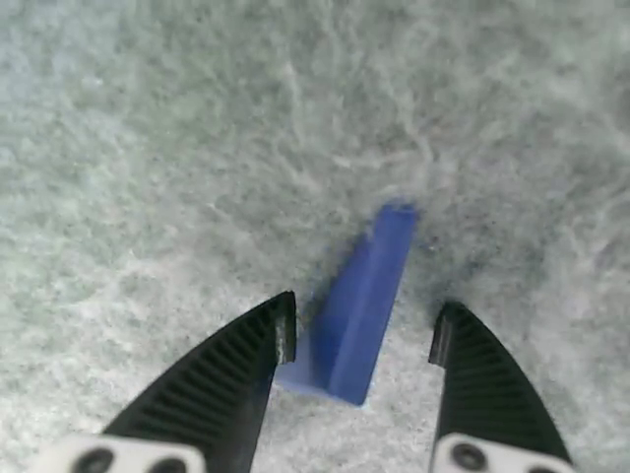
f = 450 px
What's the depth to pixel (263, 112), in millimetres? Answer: 103 mm
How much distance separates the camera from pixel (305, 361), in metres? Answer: 0.115 m
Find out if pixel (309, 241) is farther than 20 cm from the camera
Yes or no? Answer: no
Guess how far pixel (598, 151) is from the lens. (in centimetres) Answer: 9.7 cm
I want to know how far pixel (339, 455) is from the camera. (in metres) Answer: 0.144 m
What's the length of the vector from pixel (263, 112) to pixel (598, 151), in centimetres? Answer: 7.4 cm
